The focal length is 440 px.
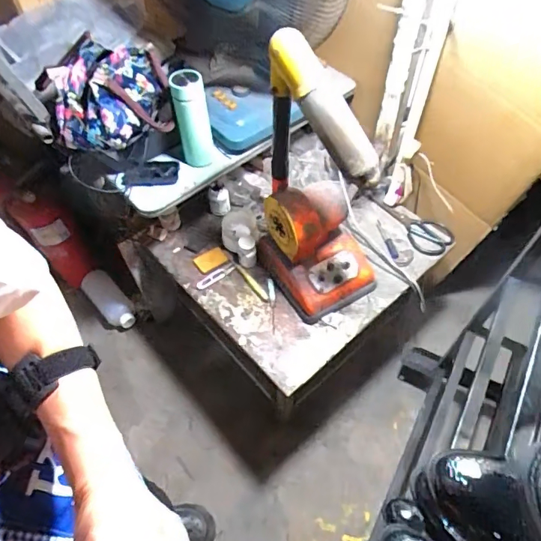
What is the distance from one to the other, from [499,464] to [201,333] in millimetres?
1058

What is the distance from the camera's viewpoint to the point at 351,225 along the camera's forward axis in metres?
1.084

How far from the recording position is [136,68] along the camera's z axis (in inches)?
34.27

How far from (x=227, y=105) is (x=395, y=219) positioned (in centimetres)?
48.7

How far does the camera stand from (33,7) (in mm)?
928

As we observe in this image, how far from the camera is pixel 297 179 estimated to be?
110.4 centimetres

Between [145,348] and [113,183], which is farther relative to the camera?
[145,348]

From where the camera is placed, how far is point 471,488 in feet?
1.230

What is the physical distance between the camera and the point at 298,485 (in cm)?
115.5

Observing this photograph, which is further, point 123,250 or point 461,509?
point 123,250

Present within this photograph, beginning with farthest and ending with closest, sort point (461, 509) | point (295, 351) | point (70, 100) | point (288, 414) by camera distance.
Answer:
point (288, 414), point (295, 351), point (70, 100), point (461, 509)

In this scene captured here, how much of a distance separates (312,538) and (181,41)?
4.011 feet

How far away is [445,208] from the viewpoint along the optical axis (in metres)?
1.152

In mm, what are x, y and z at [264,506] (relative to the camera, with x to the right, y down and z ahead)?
(-16, 601, 1128)

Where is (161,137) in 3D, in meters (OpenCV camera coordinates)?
(-0.232, -0.283, 0.941)

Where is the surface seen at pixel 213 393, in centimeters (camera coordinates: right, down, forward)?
(-16.6, 35.7, 128.2)

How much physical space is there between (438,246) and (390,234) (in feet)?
0.384

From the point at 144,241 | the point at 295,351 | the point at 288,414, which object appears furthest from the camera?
the point at 288,414

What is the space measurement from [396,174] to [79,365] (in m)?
0.899

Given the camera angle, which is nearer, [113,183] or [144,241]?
[113,183]

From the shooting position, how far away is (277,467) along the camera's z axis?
118.3 cm

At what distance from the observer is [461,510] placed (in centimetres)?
38.2

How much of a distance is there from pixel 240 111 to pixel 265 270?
359 mm
